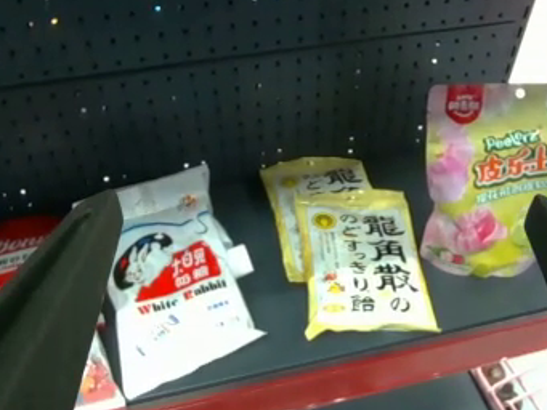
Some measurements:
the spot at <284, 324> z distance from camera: 0.52 m.
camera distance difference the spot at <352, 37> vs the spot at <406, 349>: 0.10 m.
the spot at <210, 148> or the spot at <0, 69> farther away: The spot at <210, 148>.
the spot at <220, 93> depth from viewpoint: 0.61 m.
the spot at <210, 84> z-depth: 0.60 m.
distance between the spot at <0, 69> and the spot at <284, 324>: 0.38 m.
